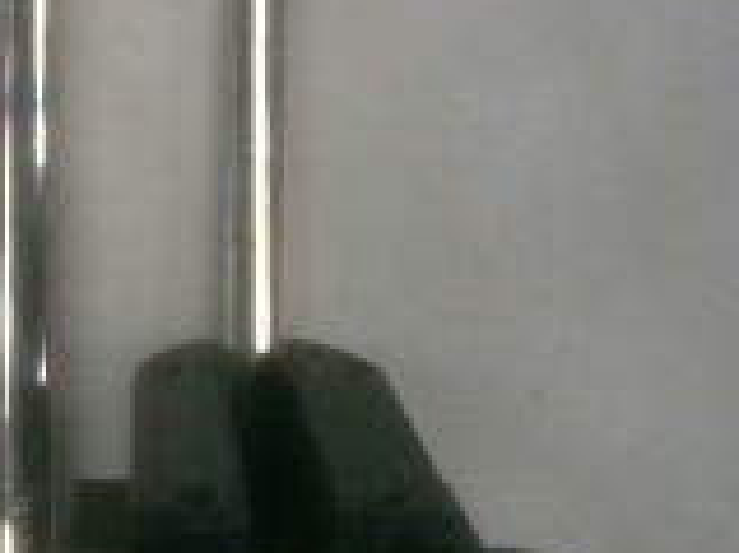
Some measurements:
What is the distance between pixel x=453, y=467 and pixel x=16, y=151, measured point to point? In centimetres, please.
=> 5.8
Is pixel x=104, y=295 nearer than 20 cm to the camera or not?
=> Yes
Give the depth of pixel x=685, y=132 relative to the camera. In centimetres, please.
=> 11.8
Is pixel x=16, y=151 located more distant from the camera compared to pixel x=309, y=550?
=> Yes
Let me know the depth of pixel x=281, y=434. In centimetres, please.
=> 8.9
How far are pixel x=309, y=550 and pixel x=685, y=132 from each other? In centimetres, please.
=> 6.6
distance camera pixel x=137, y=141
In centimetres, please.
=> 10.7
